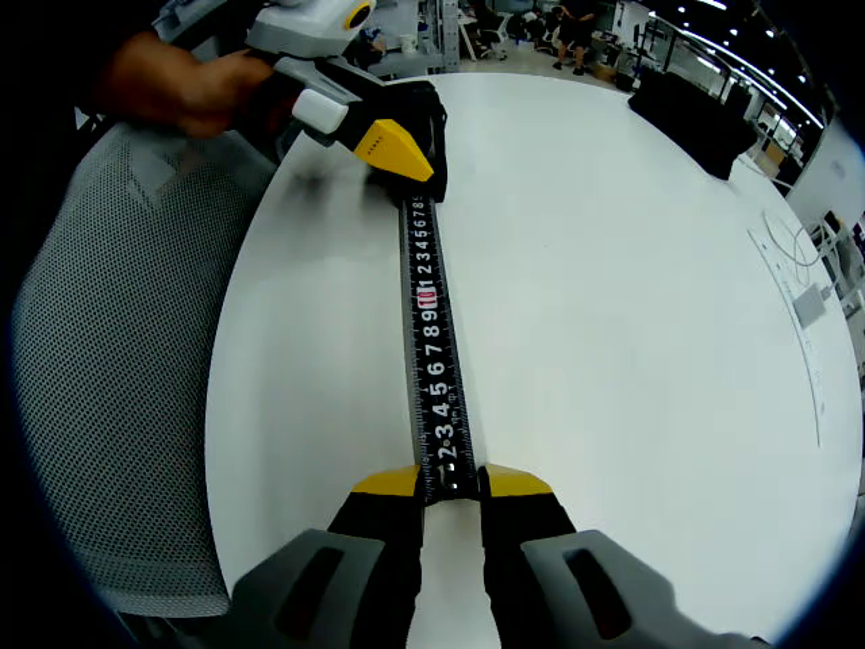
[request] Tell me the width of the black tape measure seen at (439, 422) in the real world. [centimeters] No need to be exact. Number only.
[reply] 2
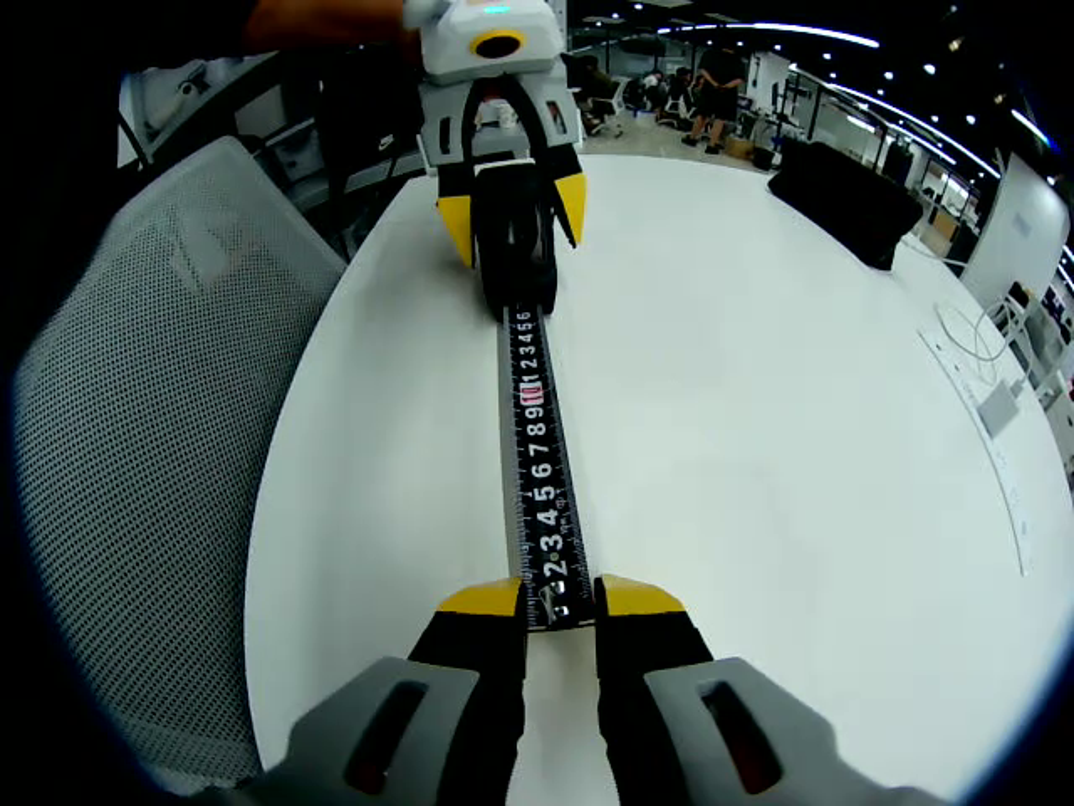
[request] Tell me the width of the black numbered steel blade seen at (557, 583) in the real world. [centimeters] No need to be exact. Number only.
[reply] 3
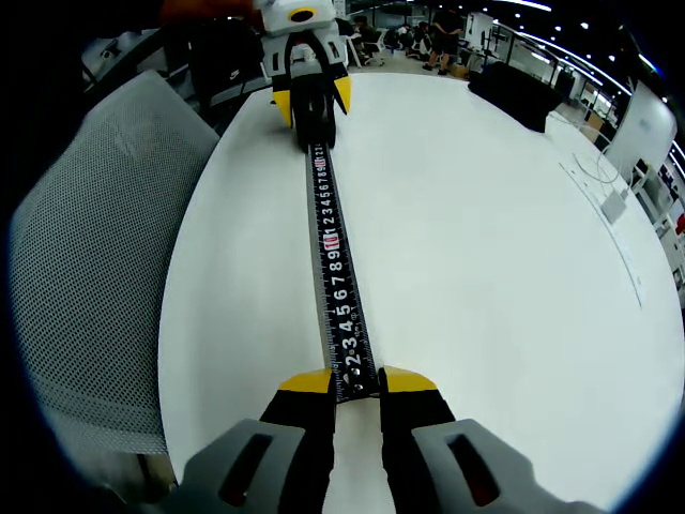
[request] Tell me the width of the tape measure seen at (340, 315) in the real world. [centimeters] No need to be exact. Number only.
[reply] 3
